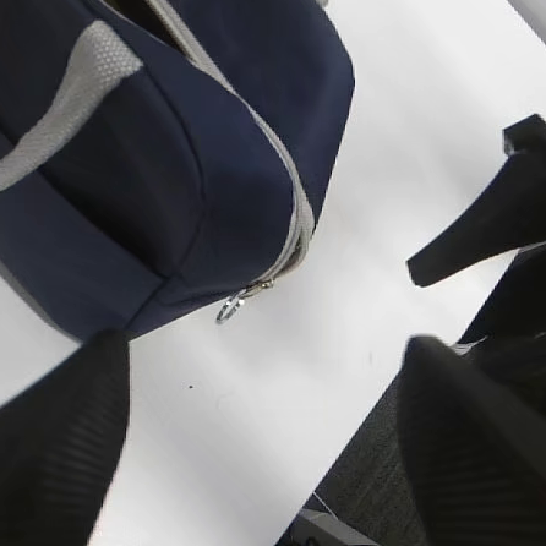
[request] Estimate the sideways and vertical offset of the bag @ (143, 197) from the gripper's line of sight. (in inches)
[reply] Needs 2 inches left and 0 inches up to point at the bag @ (143, 197).
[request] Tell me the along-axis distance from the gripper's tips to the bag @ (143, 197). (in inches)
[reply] Approx. 4 inches.
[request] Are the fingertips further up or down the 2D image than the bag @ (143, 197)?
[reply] The fingertips are further down in the 2D image.
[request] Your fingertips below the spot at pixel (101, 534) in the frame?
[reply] No.
